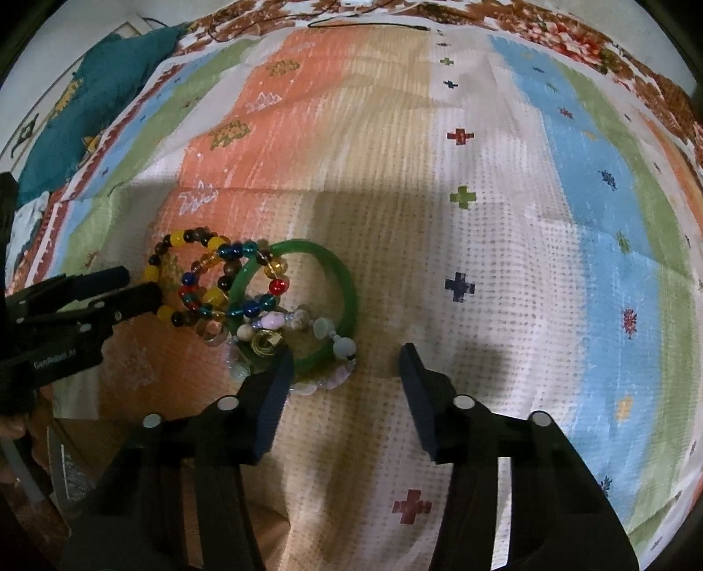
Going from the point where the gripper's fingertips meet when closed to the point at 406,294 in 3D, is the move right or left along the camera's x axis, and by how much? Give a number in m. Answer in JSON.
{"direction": "right", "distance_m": 0.027}

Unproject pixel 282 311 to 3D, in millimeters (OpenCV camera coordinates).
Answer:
(-36, 13, 141)

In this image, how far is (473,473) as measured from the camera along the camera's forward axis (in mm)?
49

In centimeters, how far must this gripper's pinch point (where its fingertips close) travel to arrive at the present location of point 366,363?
0.7

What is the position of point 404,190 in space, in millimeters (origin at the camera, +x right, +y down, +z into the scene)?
(33, -60, 156)

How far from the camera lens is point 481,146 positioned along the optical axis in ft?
0.515

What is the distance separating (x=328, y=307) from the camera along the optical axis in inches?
5.49

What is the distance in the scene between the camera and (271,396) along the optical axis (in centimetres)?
8.7

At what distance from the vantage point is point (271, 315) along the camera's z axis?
0.138 metres

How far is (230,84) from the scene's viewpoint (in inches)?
9.67

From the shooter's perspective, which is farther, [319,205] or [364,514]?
[319,205]

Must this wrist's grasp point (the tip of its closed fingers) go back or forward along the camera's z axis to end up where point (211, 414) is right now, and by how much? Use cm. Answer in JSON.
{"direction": "back", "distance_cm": 6.0}

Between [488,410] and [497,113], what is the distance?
22.7cm

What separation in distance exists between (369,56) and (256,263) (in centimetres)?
28.2

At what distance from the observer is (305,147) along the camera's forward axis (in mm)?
180

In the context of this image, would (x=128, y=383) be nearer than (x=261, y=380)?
No

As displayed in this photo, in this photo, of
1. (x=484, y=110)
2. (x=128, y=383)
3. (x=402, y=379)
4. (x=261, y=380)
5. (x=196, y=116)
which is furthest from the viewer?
(x=196, y=116)

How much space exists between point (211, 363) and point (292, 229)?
3.66 inches

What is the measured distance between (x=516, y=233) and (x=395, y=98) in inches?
6.19

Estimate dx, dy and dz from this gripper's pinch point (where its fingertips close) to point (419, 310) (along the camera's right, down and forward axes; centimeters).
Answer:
(3.3, -2.5, 0.2)

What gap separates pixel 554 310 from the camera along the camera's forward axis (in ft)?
0.385

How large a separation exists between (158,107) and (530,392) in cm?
55.7

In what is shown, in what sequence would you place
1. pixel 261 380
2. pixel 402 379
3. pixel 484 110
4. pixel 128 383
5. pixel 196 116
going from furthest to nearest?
pixel 196 116
pixel 484 110
pixel 128 383
pixel 402 379
pixel 261 380

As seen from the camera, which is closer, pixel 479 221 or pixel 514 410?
pixel 514 410

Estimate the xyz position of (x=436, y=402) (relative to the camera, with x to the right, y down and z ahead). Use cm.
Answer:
(2.8, 3.7, 7.8)

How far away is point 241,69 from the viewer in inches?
10.23

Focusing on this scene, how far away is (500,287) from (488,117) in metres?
0.149
